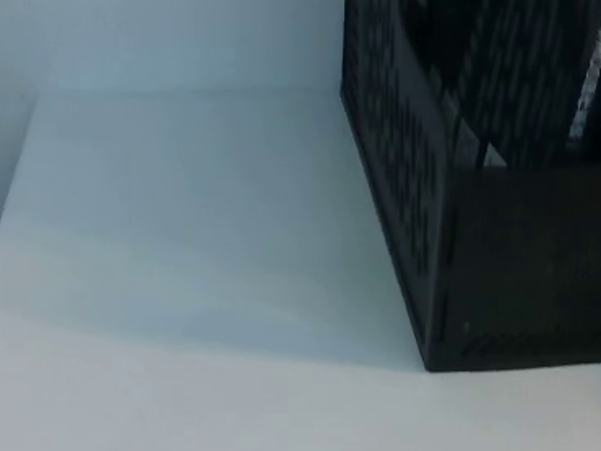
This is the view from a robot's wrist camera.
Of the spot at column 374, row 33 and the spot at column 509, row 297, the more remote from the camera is the spot at column 374, row 33.
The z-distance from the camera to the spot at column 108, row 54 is 57.0 centimeters.
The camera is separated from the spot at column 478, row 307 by 36.4 centimeters.
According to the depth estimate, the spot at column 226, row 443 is 34.6 centimeters from the camera.
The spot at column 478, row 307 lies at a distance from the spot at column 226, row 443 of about 10.6 centimeters.
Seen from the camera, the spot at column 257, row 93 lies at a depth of 58.9 centimeters.
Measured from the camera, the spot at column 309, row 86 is 59.4 centimeters away.
